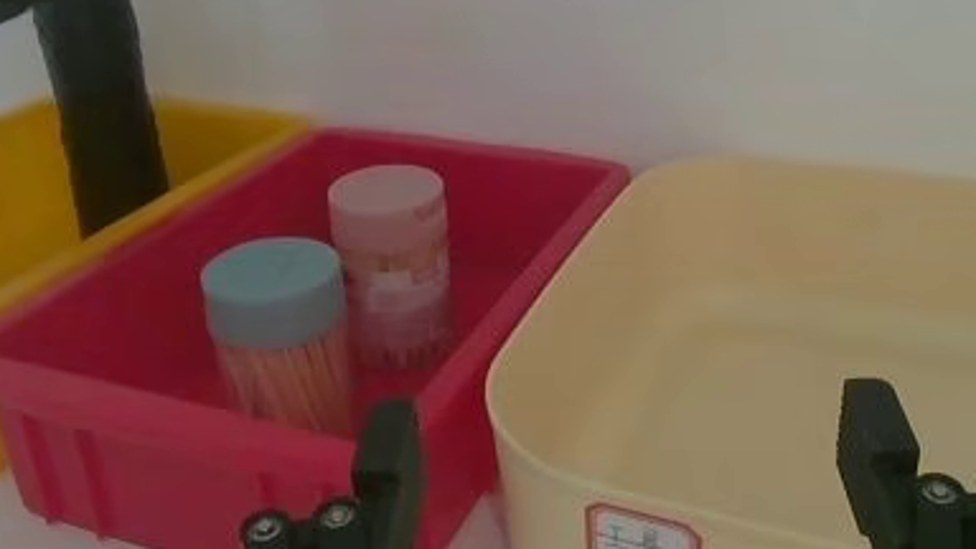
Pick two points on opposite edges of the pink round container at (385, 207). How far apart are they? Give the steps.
Physical size ≈ 8.9 cm
Edge pixels: (383, 165), (402, 368)
Apparent size = √((402 - 383)² + (368 - 165)²) = 204 px
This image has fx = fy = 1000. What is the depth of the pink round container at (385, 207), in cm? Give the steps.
Distance = focal length · physical size / apparent size = 1000 · 8.9 / 204 = 43.6 cm
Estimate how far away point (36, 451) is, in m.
0.338
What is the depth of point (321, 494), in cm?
29.2
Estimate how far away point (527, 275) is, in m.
0.382
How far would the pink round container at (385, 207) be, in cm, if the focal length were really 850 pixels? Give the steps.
Distance = focal length · physical size / apparent size = 850 · 8.9 / 204 = 37.1 cm
